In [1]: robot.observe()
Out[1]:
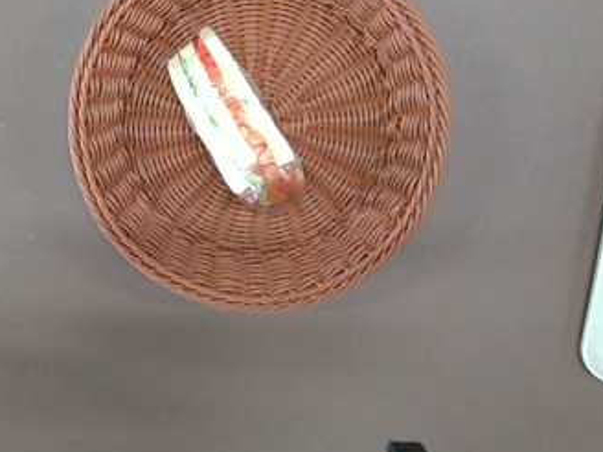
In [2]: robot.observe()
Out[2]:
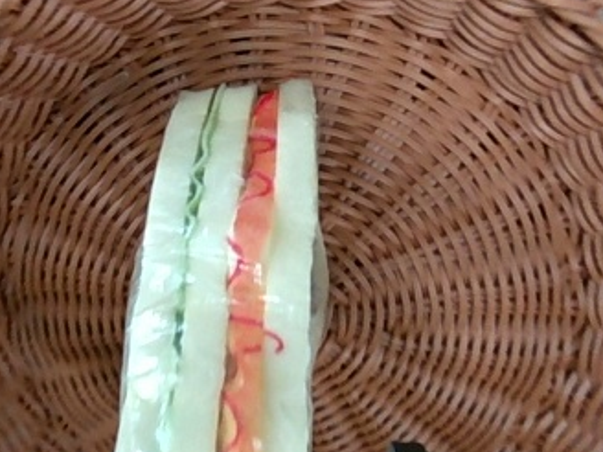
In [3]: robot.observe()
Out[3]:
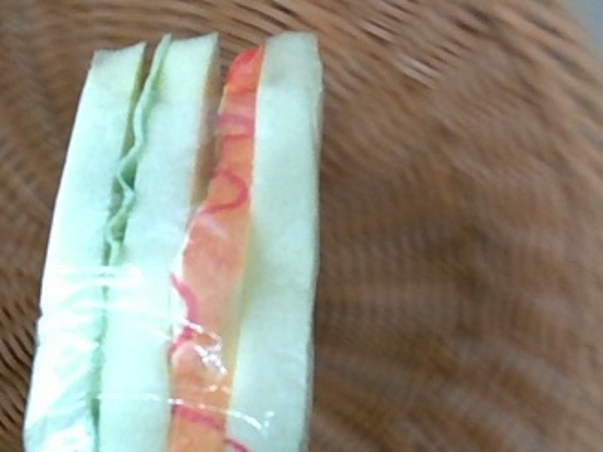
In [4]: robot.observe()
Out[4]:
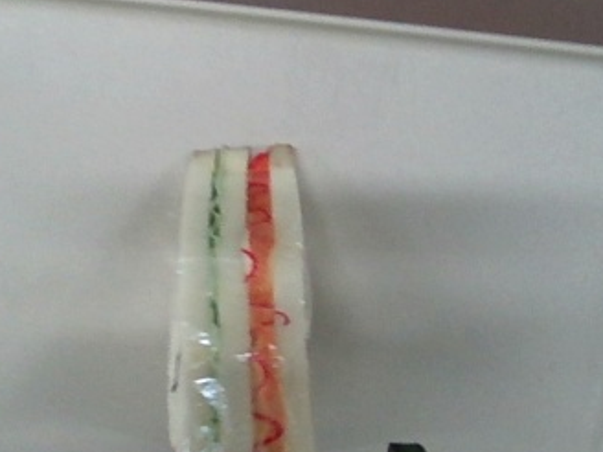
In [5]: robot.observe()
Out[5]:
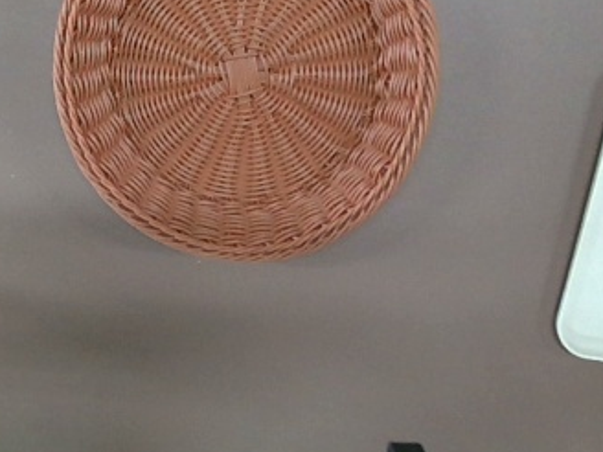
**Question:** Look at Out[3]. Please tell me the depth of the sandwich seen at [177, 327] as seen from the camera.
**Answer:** 12 cm

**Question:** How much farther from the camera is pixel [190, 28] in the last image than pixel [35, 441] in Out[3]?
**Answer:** 46 cm

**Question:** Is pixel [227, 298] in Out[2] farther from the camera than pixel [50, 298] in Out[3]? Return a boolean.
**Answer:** True

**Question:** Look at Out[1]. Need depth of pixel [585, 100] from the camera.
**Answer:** 62 cm

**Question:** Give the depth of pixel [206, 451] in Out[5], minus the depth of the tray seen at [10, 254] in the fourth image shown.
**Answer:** 35 cm

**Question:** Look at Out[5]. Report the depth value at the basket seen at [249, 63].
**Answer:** 58 cm

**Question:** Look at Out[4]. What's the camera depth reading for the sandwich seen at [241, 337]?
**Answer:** 26 cm

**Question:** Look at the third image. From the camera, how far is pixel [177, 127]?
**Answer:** 13 cm

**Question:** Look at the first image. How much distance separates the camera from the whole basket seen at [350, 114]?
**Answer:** 60 cm

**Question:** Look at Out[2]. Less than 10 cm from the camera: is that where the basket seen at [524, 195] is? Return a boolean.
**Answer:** False

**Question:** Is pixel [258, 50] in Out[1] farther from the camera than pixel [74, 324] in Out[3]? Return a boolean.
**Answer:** True

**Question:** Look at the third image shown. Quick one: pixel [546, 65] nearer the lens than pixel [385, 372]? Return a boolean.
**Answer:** True

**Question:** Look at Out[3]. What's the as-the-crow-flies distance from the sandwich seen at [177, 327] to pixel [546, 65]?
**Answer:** 12 cm

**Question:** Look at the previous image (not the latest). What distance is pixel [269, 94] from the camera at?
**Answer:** 32 cm

